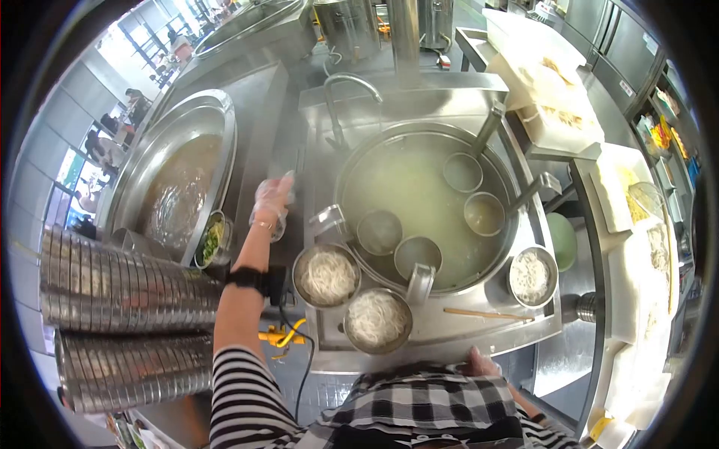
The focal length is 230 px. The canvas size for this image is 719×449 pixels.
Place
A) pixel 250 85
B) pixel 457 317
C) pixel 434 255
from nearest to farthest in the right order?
pixel 457 317 → pixel 434 255 → pixel 250 85

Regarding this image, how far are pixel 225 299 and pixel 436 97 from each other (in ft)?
2.608

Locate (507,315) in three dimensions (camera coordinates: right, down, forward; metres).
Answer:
(0.395, 0.240, 0.488)

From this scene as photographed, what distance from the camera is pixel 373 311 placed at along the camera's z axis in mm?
504

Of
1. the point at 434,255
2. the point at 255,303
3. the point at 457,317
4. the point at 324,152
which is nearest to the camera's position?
the point at 255,303

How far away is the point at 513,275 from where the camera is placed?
0.483 meters

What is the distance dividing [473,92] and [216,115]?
118.9cm

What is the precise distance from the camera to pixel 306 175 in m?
0.703

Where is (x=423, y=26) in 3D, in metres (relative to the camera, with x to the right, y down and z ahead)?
(0.640, -1.987, 1.588)

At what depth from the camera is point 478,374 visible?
0.388 meters

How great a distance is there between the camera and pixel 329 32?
63.60 inches

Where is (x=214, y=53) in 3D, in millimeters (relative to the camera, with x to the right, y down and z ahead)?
(-1264, -1500, 1269)

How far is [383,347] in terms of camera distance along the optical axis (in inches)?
19.32

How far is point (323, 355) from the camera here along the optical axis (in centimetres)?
50.0

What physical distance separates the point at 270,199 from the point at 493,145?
68.3 centimetres

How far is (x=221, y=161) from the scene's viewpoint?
584mm

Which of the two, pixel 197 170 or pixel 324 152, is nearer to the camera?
pixel 324 152

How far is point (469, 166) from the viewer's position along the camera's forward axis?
65.8cm

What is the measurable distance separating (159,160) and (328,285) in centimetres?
133.7

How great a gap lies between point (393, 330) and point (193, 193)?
1.000m

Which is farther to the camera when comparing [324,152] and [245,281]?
[324,152]

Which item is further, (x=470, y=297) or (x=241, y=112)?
(x=241, y=112)

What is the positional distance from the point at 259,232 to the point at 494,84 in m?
0.770
